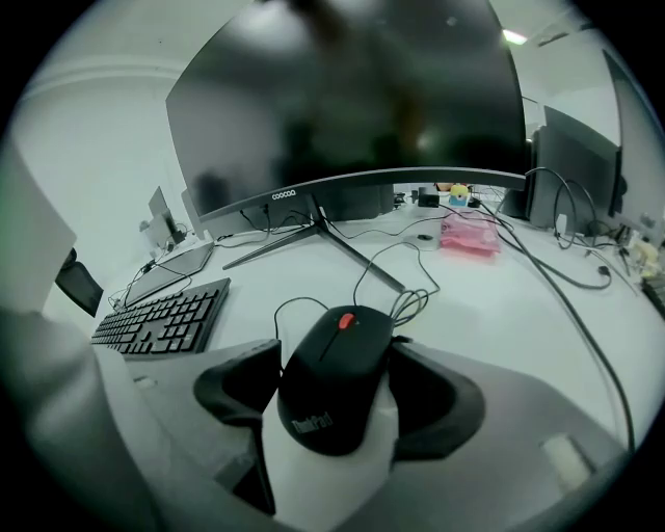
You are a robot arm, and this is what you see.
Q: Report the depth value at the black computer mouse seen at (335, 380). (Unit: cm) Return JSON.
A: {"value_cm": 8.2}
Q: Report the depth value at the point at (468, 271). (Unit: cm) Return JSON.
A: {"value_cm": 16.6}
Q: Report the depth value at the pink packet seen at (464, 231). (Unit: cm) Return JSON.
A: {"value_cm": 20.2}
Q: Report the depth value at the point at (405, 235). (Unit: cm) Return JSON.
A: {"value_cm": 28.2}
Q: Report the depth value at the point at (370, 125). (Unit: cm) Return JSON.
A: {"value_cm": 13.1}
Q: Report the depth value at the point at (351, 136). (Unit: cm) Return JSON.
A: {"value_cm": 14.5}
